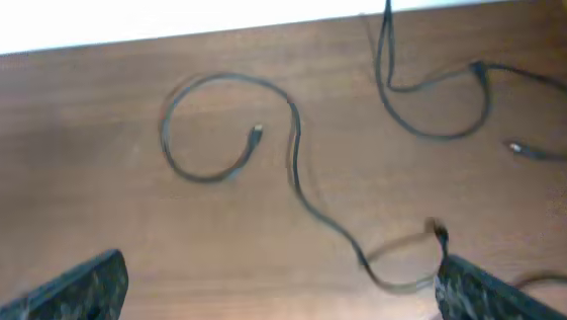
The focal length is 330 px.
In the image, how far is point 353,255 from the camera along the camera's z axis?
43.0cm

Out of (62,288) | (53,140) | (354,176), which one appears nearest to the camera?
(62,288)

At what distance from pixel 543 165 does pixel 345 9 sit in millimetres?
367

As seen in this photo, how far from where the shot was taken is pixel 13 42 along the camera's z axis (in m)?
0.503

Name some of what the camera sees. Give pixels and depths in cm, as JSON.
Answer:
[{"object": "white wall", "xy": [166, 10], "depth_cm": 47.7}]

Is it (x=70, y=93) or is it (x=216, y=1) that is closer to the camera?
(x=216, y=1)

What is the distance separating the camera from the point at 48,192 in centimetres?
47.1

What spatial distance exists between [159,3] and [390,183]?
16.35 inches

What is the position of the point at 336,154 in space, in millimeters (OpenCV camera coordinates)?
(76, -8, 474)

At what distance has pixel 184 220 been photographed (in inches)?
17.79

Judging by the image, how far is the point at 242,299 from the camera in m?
0.418

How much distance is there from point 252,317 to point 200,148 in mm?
240

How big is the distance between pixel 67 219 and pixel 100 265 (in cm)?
45.8

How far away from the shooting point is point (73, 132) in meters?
0.499

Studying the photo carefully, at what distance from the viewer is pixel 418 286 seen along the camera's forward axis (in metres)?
0.416

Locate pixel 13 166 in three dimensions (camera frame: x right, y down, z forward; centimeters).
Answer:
(-40.2, 1.0, 48.5)

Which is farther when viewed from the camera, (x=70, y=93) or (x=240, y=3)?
(x=70, y=93)

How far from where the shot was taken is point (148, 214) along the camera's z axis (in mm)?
456
